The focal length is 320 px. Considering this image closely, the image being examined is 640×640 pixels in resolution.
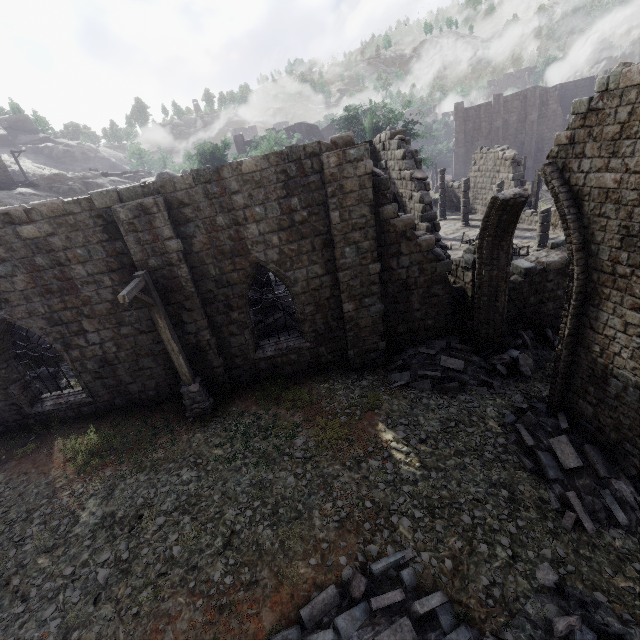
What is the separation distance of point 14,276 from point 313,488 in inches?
388

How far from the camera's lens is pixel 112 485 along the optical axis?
27.0ft

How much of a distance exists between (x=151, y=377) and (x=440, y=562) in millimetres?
9599

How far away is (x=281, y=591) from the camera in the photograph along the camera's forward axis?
5.83m

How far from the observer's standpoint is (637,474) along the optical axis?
21.4 feet

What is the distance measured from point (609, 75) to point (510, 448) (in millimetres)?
7683

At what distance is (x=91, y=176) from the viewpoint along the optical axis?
38.0 meters

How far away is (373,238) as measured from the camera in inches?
376

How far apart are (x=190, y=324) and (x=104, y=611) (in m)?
6.55

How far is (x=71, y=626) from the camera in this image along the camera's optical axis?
563 centimetres

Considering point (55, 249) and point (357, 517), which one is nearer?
point (357, 517)

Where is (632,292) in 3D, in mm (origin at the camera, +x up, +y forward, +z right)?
(498, 5793, 5657)

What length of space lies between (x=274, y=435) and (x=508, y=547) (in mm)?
5810

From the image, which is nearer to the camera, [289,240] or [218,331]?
[289,240]

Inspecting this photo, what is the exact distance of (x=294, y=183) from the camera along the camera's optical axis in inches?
348

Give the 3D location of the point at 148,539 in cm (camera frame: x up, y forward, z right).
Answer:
(-471, 686, -368)

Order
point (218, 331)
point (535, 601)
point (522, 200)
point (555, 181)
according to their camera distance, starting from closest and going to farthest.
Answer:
point (535, 601) → point (555, 181) → point (522, 200) → point (218, 331)

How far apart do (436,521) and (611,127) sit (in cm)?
799

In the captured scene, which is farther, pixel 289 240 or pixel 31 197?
pixel 31 197

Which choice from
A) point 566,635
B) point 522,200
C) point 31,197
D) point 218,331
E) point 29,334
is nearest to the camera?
point 566,635

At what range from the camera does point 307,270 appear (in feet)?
32.7

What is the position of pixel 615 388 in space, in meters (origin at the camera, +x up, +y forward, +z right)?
(-1.40, 6.54, 6.04)

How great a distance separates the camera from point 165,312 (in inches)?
351
